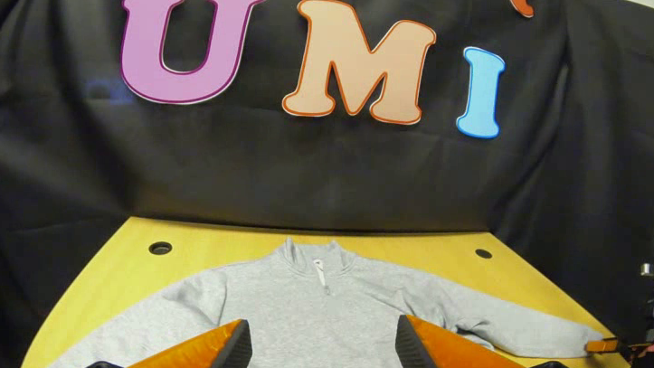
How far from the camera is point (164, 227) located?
0.603 meters

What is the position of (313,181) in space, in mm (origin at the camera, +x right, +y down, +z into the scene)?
(-30, -7, 643)

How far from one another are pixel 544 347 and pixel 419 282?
1.007 ft

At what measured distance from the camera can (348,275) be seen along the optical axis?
0.538 metres

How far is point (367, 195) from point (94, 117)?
67.5 cm

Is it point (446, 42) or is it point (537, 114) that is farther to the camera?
point (537, 114)

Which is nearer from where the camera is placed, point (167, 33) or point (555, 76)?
point (167, 33)

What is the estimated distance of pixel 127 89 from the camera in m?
0.468

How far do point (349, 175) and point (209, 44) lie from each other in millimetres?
445

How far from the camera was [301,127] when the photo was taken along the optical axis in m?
0.592

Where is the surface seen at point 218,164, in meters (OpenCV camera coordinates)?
(-0.231, -0.050, 0.584)

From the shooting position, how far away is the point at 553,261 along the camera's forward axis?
0.721 m

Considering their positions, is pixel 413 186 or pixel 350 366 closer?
pixel 350 366

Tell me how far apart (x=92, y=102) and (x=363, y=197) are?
0.684 metres

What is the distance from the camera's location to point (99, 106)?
462 millimetres

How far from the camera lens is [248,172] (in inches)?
23.82

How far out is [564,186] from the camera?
27.68 inches

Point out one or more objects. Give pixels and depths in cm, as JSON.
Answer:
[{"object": "sweatshirt", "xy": [318, 336], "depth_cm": 37.2}]
